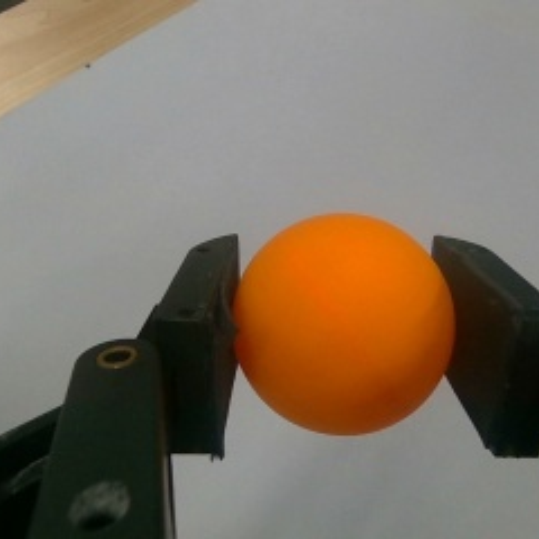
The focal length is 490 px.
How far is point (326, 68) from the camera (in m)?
0.330
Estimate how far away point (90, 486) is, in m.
0.051
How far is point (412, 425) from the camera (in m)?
0.226
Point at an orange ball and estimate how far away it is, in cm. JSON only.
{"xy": [342, 306], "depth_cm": 8.3}
